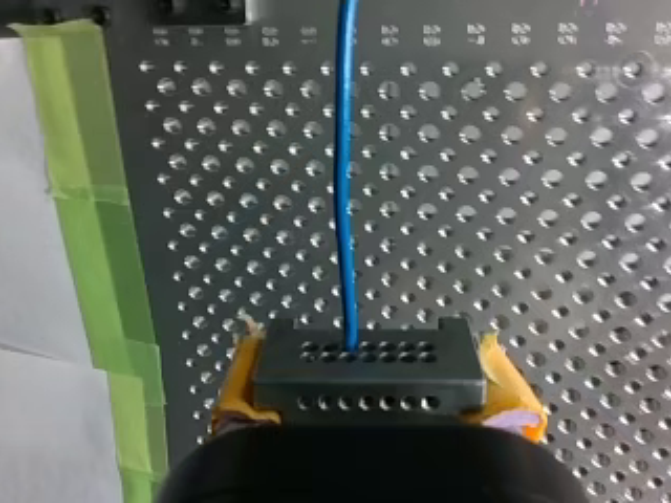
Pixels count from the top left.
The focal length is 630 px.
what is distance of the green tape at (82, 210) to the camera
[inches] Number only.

15.2

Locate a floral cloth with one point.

not in frame

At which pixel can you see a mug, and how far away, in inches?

no mug in view

